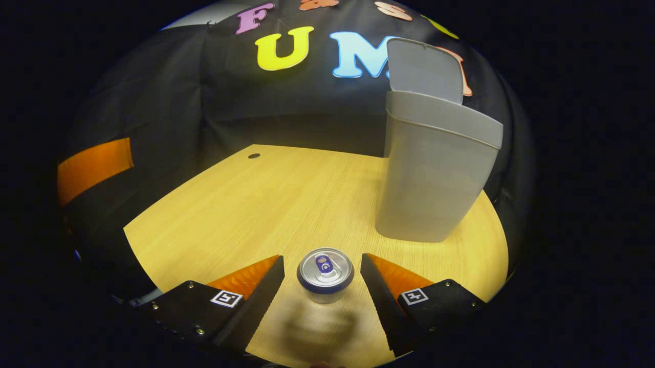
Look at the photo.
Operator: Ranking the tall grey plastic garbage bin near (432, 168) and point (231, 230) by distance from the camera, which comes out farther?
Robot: point (231, 230)
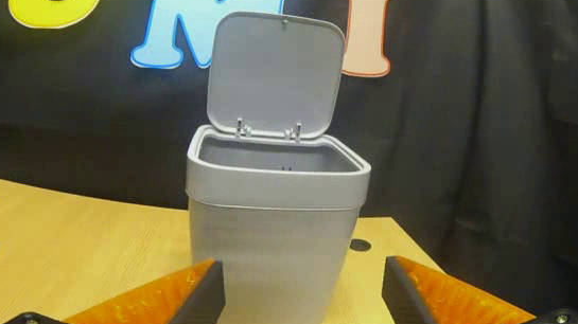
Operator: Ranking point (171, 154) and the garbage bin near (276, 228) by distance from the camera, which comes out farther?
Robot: point (171, 154)
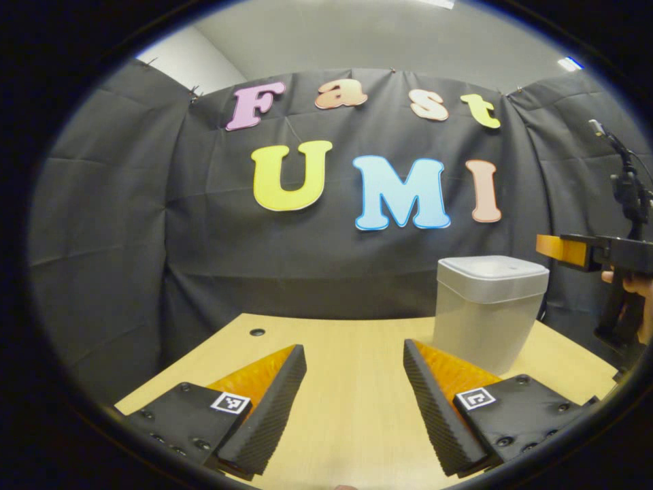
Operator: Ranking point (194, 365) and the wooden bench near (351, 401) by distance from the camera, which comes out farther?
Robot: point (194, 365)
